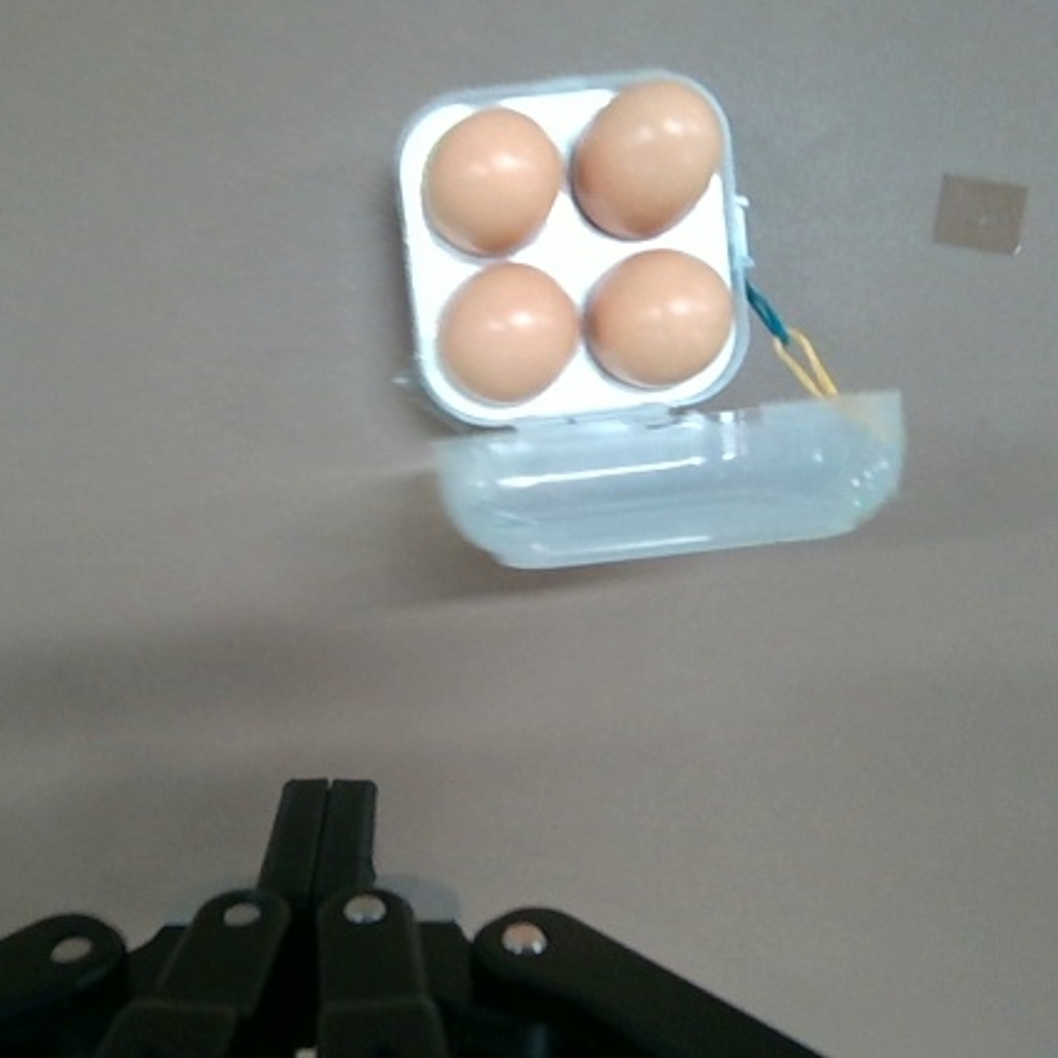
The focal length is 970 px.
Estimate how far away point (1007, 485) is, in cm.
33.1
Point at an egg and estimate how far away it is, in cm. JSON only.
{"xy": [649, 152], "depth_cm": 26.9}
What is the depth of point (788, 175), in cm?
32.3
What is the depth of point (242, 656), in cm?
33.4
